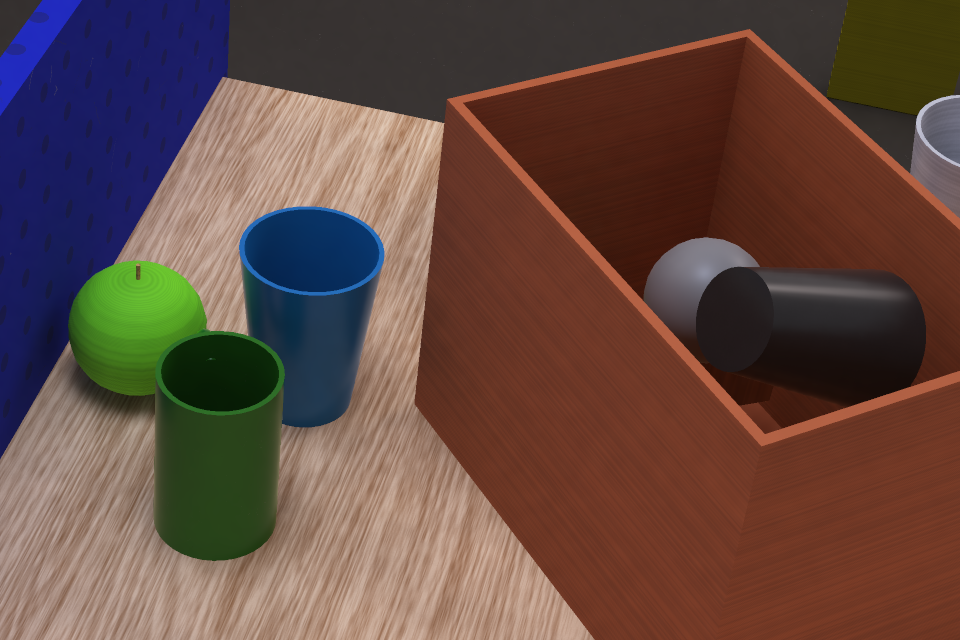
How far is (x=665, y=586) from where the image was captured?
116.2 cm

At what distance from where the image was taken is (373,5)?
10.920 ft

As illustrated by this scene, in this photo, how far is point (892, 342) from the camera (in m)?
1.17

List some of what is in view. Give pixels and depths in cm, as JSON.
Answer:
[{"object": "cup", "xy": [814, 330], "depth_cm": 114.2}]

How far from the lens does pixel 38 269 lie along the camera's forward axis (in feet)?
4.28

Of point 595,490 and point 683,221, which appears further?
point 683,221

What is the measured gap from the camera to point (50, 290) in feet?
4.38

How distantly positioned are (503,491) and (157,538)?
0.640ft

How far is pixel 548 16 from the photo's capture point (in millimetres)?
3352

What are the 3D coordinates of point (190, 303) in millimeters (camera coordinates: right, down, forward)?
(-168, -10, 1335)

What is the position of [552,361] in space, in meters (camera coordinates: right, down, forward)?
(0.038, 0.022, 1.210)

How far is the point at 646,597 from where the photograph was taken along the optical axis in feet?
3.88

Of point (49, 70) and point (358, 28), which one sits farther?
point (358, 28)

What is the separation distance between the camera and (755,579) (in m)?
1.11

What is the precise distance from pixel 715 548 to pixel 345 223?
1.121 ft

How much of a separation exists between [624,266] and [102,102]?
1.070 ft

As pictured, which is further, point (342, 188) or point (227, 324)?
point (342, 188)

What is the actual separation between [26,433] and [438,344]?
243 millimetres
